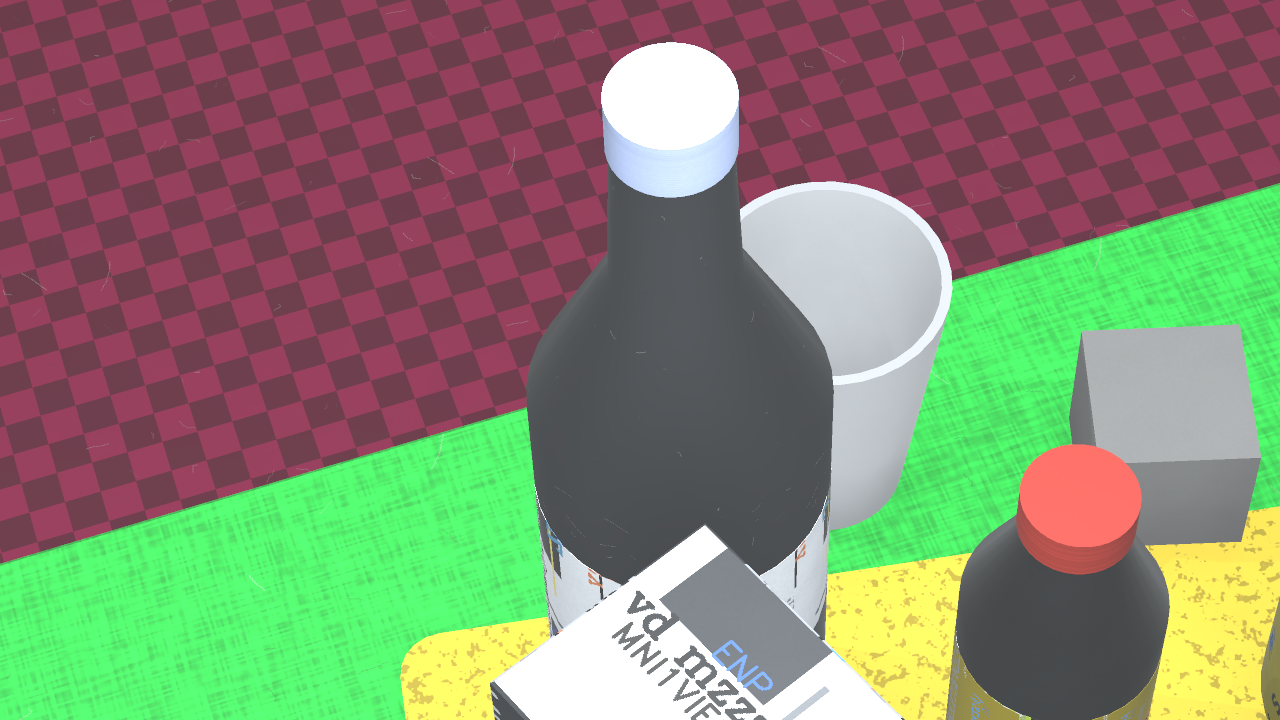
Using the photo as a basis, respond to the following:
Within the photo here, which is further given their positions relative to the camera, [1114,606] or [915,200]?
[915,200]

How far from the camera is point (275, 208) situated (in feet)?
7.072

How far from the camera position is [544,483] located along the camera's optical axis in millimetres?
816

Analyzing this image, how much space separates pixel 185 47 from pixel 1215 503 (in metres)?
1.368

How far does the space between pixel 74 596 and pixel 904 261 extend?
0.893 feet

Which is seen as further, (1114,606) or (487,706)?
(487,706)

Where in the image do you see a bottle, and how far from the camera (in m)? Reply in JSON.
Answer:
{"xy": [1062, 601], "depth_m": 0.824}

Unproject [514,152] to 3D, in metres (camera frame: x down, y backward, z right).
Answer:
(-0.137, -2.176, -0.083)

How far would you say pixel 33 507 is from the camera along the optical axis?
79.95 inches

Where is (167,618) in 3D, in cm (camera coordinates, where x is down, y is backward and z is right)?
(7.8, -99.7, -14.3)

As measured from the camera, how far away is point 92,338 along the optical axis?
82.73 inches

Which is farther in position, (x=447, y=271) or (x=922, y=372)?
(x=447, y=271)

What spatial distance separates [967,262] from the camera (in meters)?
2.115

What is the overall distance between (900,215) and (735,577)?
9.32 inches

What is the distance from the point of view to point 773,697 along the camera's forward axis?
72.7 cm

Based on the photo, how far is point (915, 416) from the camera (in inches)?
38.39

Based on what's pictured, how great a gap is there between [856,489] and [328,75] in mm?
1283

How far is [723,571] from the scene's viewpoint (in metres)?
0.746
